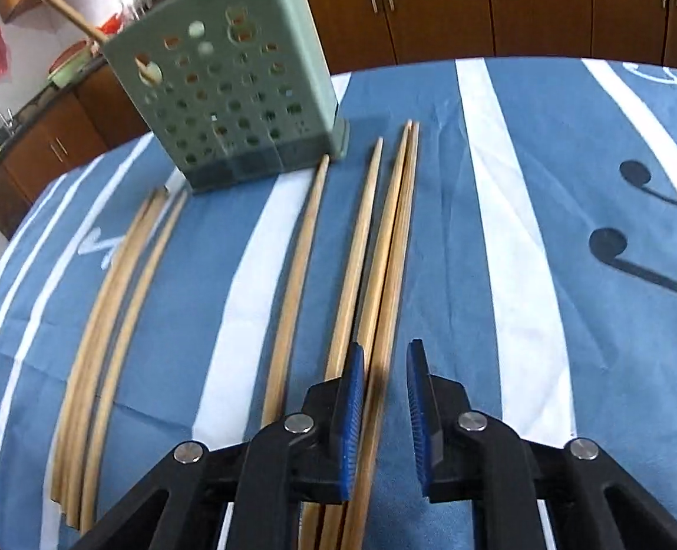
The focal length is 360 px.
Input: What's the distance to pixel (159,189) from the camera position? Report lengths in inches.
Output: 11.7 inches
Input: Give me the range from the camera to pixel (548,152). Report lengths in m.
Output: 0.188 meters
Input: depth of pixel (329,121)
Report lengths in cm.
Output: 21.8 centimeters
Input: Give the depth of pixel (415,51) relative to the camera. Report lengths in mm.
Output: 1142 millimeters
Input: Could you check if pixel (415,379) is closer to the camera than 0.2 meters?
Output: Yes
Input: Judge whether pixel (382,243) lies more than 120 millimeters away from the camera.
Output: Yes
